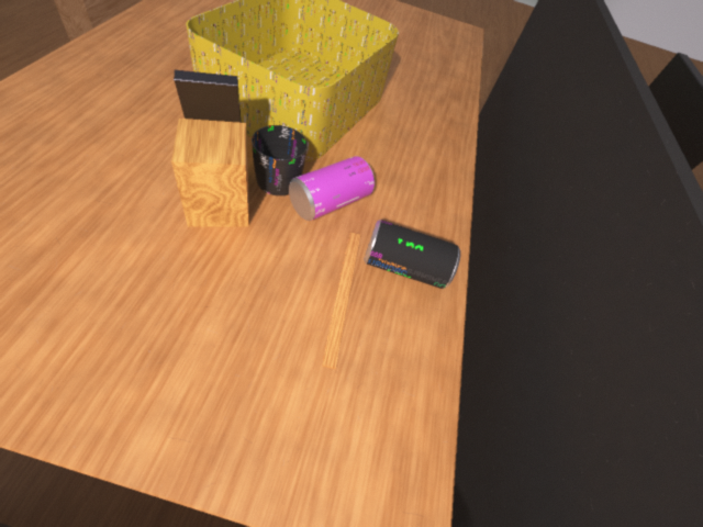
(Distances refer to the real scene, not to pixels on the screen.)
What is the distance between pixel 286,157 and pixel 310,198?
13.4 cm.
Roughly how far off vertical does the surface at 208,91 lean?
15°.
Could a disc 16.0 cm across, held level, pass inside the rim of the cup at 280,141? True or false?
False.
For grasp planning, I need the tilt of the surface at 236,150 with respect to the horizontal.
0°.
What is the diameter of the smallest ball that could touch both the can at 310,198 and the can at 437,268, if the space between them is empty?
6.1 cm.
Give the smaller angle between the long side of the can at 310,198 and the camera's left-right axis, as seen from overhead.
38°.
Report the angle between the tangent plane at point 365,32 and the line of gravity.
0°.
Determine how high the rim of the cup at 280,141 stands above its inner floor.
6.9 cm.
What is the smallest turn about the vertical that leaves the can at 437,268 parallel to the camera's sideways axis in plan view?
15°.
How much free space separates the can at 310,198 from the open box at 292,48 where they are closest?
6.3 cm.
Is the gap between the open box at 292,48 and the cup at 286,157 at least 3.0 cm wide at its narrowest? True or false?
False.
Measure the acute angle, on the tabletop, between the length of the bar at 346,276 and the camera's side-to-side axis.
81°.
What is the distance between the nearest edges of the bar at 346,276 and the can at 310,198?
4.1 cm.
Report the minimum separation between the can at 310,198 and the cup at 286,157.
0.8 cm.
